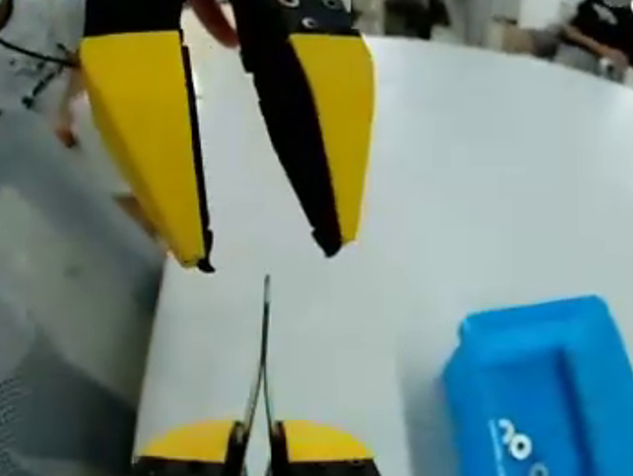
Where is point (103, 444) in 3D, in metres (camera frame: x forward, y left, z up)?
(0.198, 0.134, -0.139)

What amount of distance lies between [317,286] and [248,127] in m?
0.226

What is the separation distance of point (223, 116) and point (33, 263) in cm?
29.2

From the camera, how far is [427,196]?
345mm

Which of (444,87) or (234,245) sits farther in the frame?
(444,87)

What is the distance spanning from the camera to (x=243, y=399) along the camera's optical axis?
8.30 inches

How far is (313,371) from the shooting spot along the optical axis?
0.227m

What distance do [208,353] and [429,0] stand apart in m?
2.032

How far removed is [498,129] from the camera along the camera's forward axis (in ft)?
1.463

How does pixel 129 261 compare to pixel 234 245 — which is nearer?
pixel 129 261

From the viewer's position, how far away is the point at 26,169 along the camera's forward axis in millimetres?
186

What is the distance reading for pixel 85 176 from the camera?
0.221 meters

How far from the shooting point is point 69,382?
0.200 meters

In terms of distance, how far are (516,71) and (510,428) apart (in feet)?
2.165

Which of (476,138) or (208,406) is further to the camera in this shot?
(476,138)

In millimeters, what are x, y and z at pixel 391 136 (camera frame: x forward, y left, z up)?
(412, -86, 111)

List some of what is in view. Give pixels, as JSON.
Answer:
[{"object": "thin tweezers", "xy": [264, 348]}]

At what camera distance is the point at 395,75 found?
536 millimetres
